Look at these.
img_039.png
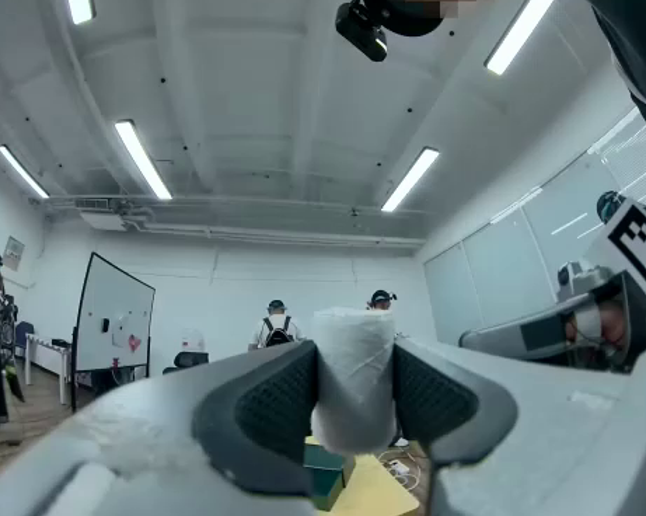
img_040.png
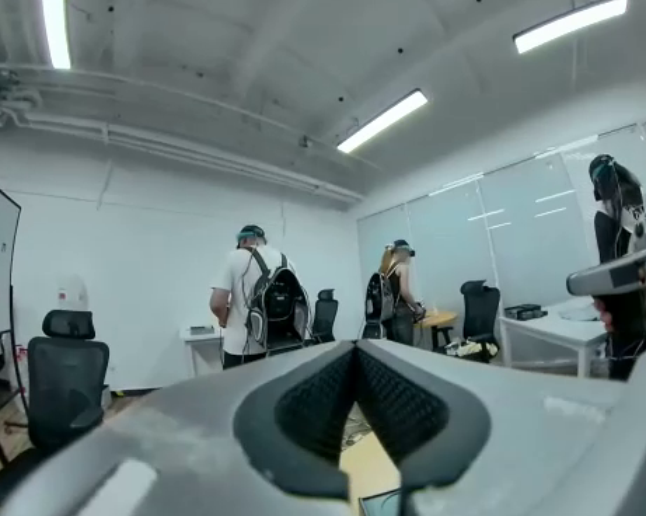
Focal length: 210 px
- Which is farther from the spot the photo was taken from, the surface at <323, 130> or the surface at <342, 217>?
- The surface at <342, 217>
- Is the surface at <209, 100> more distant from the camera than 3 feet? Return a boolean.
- True
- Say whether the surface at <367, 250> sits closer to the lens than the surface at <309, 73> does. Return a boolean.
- False
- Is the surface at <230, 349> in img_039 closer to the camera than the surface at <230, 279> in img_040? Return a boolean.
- False
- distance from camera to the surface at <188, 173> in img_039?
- 9.8 feet
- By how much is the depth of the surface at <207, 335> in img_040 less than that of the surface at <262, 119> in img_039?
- 1.1 feet
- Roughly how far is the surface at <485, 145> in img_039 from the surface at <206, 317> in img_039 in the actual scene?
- 15.5 feet
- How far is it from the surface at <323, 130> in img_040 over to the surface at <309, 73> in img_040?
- 3.2 feet
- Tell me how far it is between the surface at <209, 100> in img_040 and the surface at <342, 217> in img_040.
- 9.1 feet
